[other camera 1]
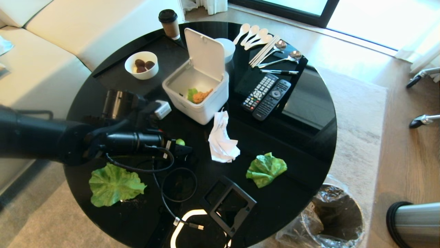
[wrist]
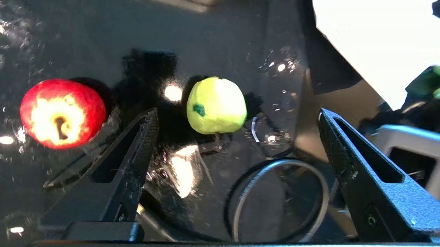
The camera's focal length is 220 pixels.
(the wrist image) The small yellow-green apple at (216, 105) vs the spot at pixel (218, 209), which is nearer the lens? The small yellow-green apple at (216, 105)
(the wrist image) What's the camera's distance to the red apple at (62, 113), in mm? Approx. 101 mm
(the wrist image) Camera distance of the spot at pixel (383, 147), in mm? Approx. 188 mm
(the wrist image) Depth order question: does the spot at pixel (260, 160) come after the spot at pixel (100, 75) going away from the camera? Yep
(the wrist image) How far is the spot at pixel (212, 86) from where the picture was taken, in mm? Approx. 121 mm
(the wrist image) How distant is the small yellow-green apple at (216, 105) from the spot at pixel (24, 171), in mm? Approx. 118 mm
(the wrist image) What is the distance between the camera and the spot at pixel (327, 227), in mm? Approx. 213 mm
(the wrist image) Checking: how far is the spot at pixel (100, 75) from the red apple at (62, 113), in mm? Approx. 36 mm
